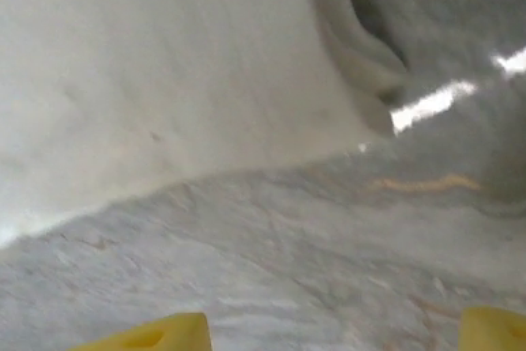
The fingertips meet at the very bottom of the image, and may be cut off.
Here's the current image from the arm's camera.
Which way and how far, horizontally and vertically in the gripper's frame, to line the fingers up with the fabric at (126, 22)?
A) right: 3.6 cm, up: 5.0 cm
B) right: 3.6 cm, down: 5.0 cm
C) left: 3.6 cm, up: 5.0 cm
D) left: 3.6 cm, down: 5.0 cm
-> C) left: 3.6 cm, up: 5.0 cm
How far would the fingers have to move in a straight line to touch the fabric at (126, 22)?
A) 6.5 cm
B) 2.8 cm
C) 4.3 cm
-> A) 6.5 cm
